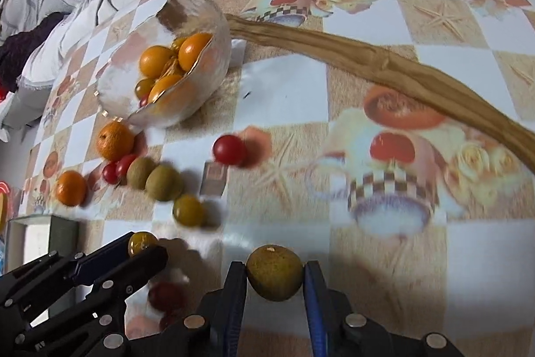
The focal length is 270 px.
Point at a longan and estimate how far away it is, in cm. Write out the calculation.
Pixel: (276, 273)
Edge pixels: (274, 244), (274, 301)
Span in pixels = 301 − 244 = 57 px
Actual span ≈ 2.5 cm
Distance from the camera = focal length × actual span ÷ span in pixels = 270 × 2.5 ÷ 57 = 11.8 cm
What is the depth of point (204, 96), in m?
0.177
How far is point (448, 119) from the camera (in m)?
0.133
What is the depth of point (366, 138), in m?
0.149
